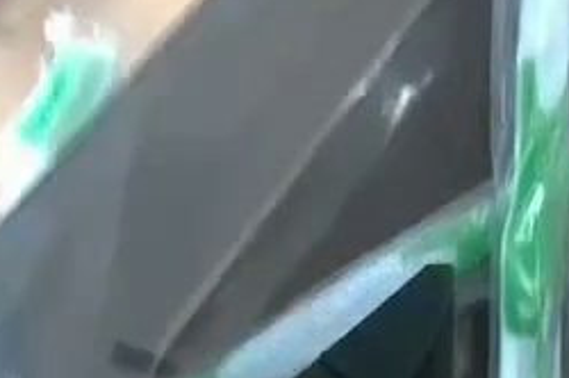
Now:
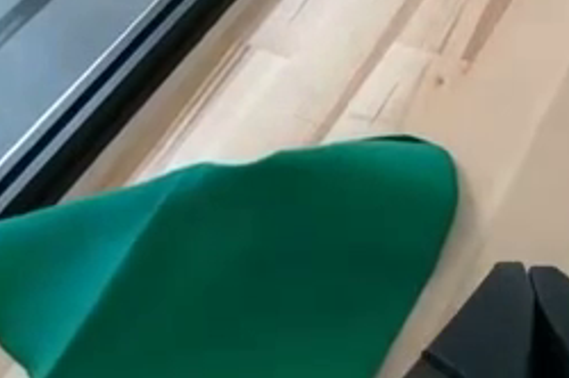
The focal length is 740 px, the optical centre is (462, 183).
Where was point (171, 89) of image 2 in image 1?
out of view
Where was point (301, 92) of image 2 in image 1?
out of view
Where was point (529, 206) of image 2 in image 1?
out of view
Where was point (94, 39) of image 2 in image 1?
out of view
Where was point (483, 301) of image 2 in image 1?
on the gripper
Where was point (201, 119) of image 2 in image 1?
out of view
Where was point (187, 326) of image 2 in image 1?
out of view
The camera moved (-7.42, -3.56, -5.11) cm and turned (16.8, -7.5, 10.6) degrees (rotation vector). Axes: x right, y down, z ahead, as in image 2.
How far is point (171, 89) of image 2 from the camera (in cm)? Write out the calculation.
Match in image 1: out of view, so can't triangulate
Depth by eye ≈ 36.3 cm
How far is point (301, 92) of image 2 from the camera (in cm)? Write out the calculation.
Match in image 1: out of view, so can't triangulate
Depth by eye ≈ 35.6 cm
